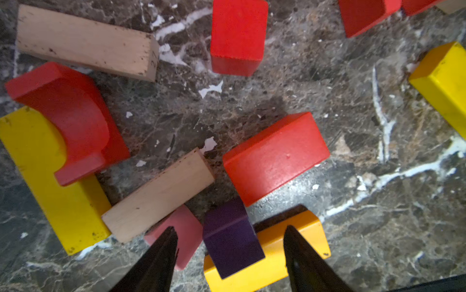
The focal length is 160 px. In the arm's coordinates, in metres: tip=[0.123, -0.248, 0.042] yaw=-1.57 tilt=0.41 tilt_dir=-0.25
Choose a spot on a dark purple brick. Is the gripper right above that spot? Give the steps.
Dark purple brick: at (230, 239)
Spot straight below the gripper: (228, 232)
Gap right in the image ~ 0.001 m
Gap up in the image ~ -0.004 m
Image right, in the arm's axes = (cos(yaw), sin(yaw)) = (cos(-1.57), sin(-1.57)) = (0.001, -1.000)
Image up, in the arm's axes = (-sin(yaw), cos(yaw)) = (1.000, 0.001)
Move = gap right * image right + gap up * image up = 0.001 * (0.001, -1.000) + (-0.004) * (1.000, 0.001) = (-0.004, -0.001) m
New position = tip + move = (0.123, -0.248) + (-0.004, -0.001) = (0.119, -0.249) m
Length of the move = sqrt((-0.004)**2 + (-0.001)**2) = 0.004 m
Lined up (within 0.02 m)? 0.004 < 0.02, so yes
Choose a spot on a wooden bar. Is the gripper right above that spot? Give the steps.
Wooden bar: at (158, 194)
Spot straight below the gripper: (228, 232)
Gap right in the image ~ -0.044 m
Gap up in the image ~ 0.017 m
Image right, in the arm's axes = (cos(yaw), sin(yaw)) = (cos(-1.57), sin(-1.57)) = (0.001, -1.000)
Image up, in the arm's axes = (-sin(yaw), cos(yaw)) = (1.000, 0.001)
Move = gap right * image right + gap up * image up = -0.044 * (0.001, -1.000) + 0.017 * (1.000, 0.001) = (0.017, 0.044) m
New position = tip + move = (0.123, -0.248) + (0.017, 0.044) = (0.140, -0.204) m
Length of the move = sqrt(0.017**2 + 0.044**2) = 0.047 m
Lined up (within 0.02 m)? 0.047 >= 0.02, so no
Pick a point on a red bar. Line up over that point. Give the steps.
Red bar: at (274, 156)
Spot straight below the gripper: (228, 232)
Gap right in the image ~ 0.027 m
Gap up in the image ~ 0.042 m
Image right, in the arm's axes = (cos(yaw), sin(yaw)) = (cos(-1.57), sin(-1.57)) = (0.001, -1.000)
Image up, in the arm's axes = (-sin(yaw), cos(yaw)) = (1.000, 0.001)
Move = gap right * image right + gap up * image up = 0.027 * (0.001, -1.000) + 0.042 * (1.000, 0.001) = (0.042, -0.027) m
New position = tip + move = (0.123, -0.248) + (0.042, -0.027) = (0.165, -0.275) m
Length of the move = sqrt(0.042**2 + (-0.027)**2) = 0.050 m
Lined up already (within 0.02 m)? 0.050 >= 0.02, so no
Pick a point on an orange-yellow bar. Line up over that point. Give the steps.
Orange-yellow bar: at (277, 252)
Spot straight below the gripper: (228, 232)
Gap right in the image ~ 0.036 m
Gap up in the image ~ -0.024 m
Image right, in the arm's axes = (cos(yaw), sin(yaw)) = (cos(-1.57), sin(-1.57)) = (0.001, -1.000)
Image up, in the arm's axes = (-sin(yaw), cos(yaw)) = (1.000, 0.001)
Move = gap right * image right + gap up * image up = 0.036 * (0.001, -1.000) + (-0.024) * (1.000, 0.001) = (-0.024, -0.036) m
New position = tip + move = (0.123, -0.248) + (-0.024, -0.036) = (0.099, -0.284) m
Length of the move = sqrt((-0.024)**2 + (-0.036)**2) = 0.043 m
Lined up already (within 0.02 m)? 0.043 >= 0.02, so no
